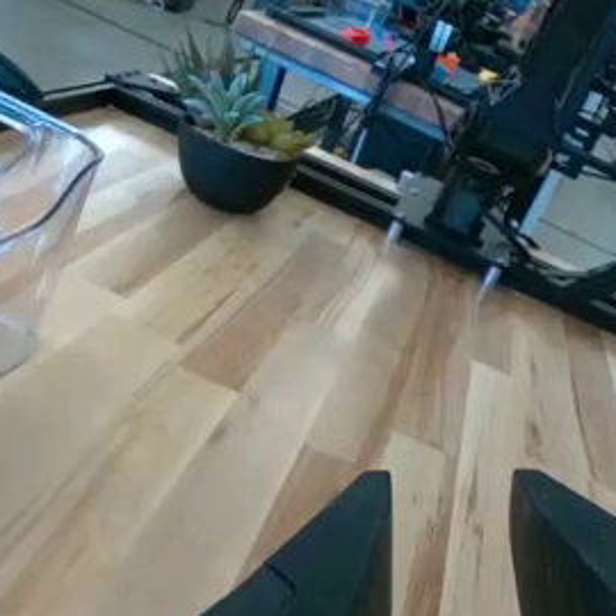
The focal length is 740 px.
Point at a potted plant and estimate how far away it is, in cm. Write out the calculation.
Location: (242, 144)
Edges: (175, 67), (274, 193)
Apparent size = sqrt((274 - 175)^2 + (193 - 67)^2) = 160 px
Actual size ≈ 13.0 cm
Depth = focal length * actual size / apparent size = 740 * 13.0 / 160 = 60.1 cm
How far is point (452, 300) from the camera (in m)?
0.667
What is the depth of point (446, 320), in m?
0.621
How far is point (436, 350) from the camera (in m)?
0.565
